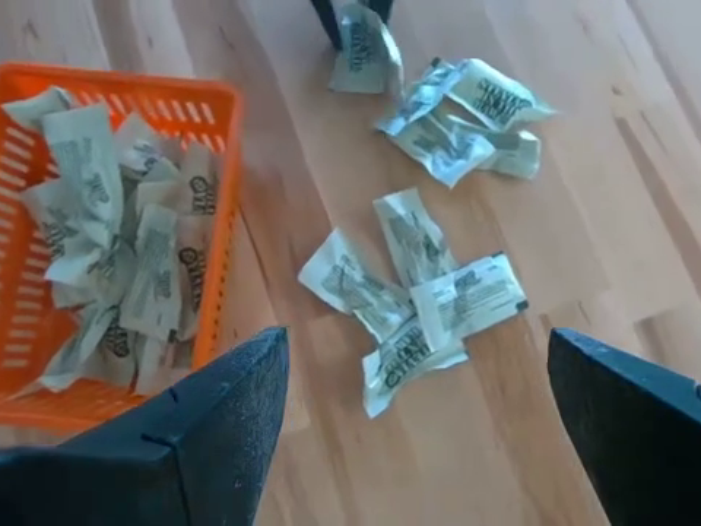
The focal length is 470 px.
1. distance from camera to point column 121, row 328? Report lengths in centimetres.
I'd estimate 23.7 cm.
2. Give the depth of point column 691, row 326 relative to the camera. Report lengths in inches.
Looks like 9.7 in.
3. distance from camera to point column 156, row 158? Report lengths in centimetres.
It's roughly 23.1 cm from the lens.
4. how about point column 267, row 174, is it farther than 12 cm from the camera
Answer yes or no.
yes
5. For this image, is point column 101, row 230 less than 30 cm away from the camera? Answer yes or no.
yes
